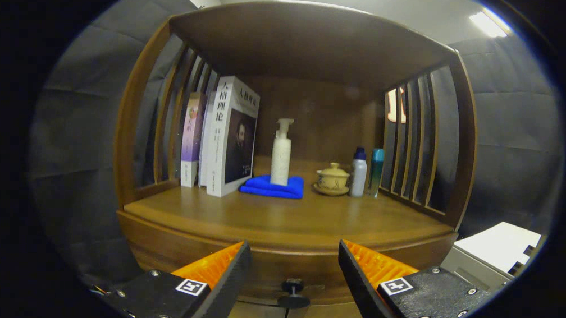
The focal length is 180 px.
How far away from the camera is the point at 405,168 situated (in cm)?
37.6

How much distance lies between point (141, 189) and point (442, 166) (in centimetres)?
122.6

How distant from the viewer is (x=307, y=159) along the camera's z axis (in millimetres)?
532

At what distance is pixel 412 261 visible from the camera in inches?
6.83

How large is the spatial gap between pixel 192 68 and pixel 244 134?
0.224 meters

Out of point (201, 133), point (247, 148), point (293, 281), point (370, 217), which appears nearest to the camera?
point (293, 281)

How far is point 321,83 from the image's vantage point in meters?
0.516

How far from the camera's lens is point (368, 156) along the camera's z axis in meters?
0.530

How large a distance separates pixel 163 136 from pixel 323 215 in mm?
336

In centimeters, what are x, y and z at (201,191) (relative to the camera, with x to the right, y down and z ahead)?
(-17.0, 7.6, 35.2)

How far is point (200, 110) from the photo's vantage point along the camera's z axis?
14.21 inches

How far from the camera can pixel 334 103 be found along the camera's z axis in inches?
20.50

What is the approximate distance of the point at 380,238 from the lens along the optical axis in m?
0.197

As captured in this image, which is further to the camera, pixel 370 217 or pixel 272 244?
pixel 370 217

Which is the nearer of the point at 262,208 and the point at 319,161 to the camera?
the point at 262,208

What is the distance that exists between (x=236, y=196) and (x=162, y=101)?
0.261 metres

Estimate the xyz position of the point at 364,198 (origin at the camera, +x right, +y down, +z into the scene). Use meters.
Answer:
(0.194, 0.107, 0.401)

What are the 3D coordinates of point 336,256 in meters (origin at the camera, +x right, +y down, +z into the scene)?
(0.056, 0.121, 0.167)

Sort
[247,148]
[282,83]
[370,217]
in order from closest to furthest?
[370,217], [247,148], [282,83]

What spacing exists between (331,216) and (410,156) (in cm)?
27.2

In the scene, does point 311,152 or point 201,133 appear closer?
point 201,133

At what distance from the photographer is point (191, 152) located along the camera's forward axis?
360 mm

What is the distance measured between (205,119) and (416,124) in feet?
1.652
